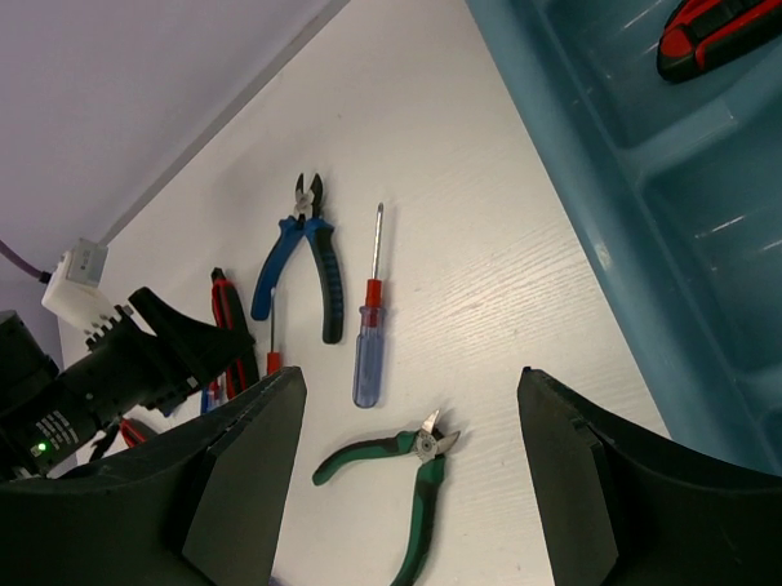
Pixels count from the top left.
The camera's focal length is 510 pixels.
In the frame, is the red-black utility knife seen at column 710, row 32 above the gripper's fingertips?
yes
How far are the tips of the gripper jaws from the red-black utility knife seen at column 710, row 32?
about 24.6 cm
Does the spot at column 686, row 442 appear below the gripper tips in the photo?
yes
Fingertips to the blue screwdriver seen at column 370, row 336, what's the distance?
about 25.3 cm
